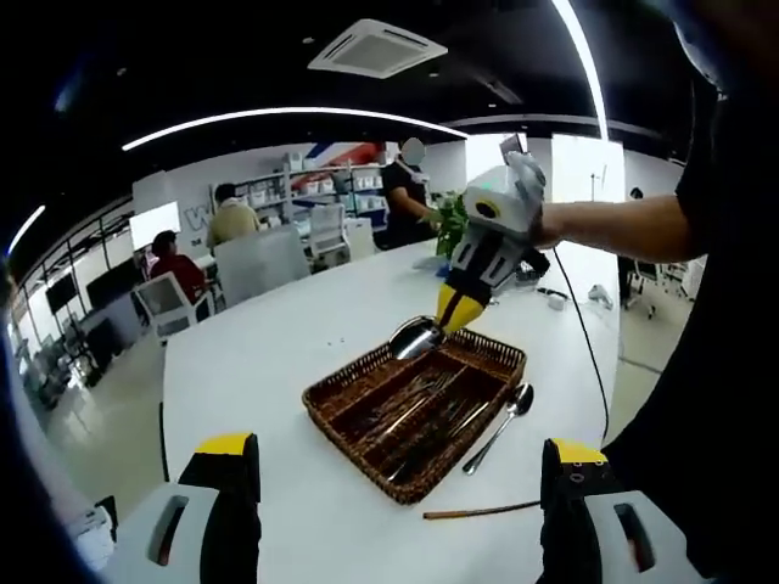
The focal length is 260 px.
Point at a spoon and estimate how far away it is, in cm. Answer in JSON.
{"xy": [420, 335], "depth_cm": 26.1}
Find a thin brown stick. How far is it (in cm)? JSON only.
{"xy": [431, 516], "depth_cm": 24.9}
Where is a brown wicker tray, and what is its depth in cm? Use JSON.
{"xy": [404, 419], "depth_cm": 37.0}
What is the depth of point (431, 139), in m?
5.474
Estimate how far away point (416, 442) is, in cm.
35.2
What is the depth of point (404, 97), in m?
3.284
